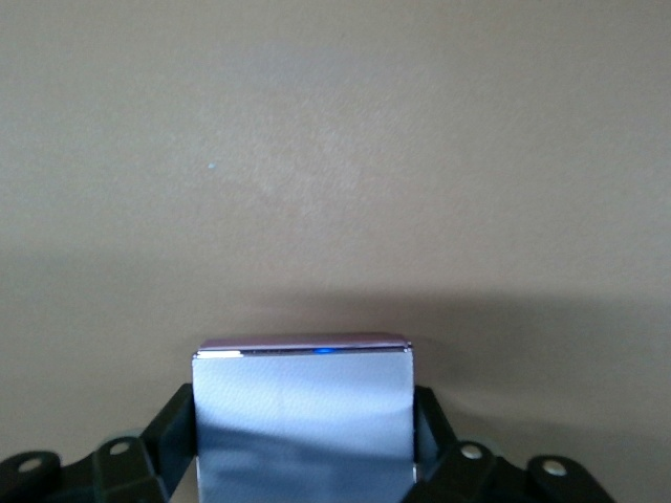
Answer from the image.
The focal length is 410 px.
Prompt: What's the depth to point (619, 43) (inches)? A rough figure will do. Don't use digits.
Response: Six inches

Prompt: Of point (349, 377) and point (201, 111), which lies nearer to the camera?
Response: Point (349, 377)

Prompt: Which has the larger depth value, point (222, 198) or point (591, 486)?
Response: Point (222, 198)

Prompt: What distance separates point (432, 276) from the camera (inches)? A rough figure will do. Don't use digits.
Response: Six inches

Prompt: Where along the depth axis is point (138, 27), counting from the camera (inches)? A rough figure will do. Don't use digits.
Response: Six inches

